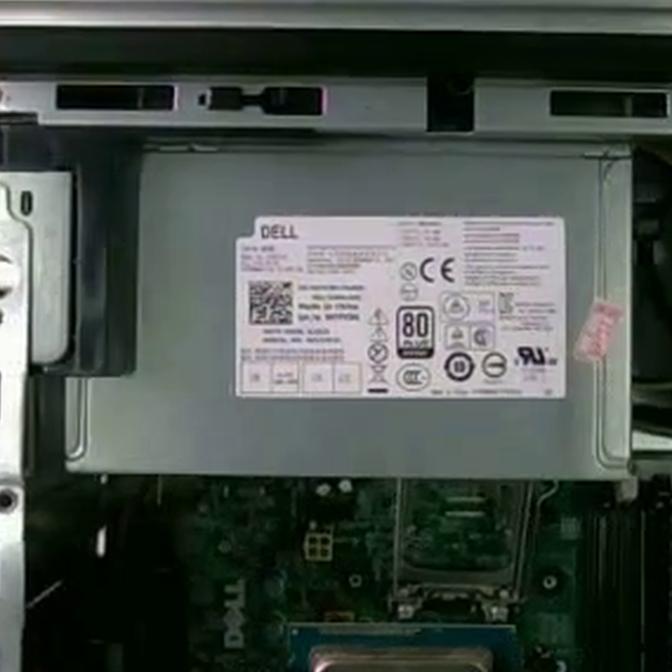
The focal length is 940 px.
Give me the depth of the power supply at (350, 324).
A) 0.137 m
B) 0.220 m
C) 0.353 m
B
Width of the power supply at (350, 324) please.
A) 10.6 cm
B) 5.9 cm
A
